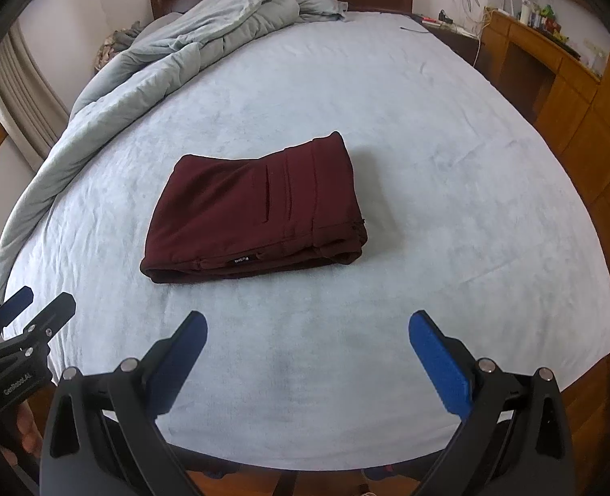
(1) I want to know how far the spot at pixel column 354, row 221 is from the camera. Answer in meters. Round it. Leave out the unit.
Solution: 0.26
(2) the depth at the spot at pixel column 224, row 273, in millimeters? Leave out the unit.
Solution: 301
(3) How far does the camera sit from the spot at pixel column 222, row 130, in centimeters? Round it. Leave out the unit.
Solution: 51
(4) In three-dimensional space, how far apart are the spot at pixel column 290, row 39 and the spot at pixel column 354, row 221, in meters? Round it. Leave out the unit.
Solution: 0.99
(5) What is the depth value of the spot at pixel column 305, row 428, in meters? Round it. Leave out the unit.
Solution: 0.23
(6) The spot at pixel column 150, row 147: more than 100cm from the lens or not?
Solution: no
